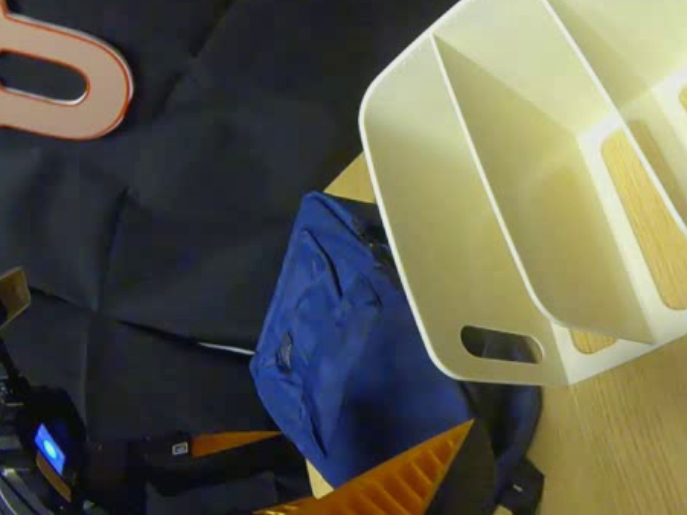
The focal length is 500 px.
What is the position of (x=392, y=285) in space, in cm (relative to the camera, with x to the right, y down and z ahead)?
(4.0, 2.6, 40.5)

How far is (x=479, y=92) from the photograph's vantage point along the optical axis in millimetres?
288

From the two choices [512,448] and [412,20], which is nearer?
[512,448]

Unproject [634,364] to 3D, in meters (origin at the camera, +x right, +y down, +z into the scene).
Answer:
(0.194, 0.090, 0.289)

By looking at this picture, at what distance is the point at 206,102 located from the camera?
0.595m

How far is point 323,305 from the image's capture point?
471 millimetres

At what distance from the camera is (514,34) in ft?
0.906

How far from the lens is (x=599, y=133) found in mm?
342

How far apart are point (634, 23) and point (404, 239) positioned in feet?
0.732

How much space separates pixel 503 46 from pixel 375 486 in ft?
0.977

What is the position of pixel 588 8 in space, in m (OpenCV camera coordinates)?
(0.137, -0.182, 0.244)

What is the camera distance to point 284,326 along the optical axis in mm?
539

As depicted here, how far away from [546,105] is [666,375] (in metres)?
0.245

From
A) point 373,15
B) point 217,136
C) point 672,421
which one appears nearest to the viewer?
point 672,421

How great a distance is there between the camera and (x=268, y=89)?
595 mm

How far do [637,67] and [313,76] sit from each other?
0.388 meters

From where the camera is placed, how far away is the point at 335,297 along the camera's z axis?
0.455 m

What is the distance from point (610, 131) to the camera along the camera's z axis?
33.6 centimetres

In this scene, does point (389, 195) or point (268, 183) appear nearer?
point (389, 195)

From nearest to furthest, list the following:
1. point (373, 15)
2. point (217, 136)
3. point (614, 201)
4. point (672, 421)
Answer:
point (672, 421)
point (614, 201)
point (373, 15)
point (217, 136)

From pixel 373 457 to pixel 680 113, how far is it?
412 millimetres

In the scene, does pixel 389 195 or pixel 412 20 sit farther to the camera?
pixel 412 20

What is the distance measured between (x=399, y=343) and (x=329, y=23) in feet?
1.208
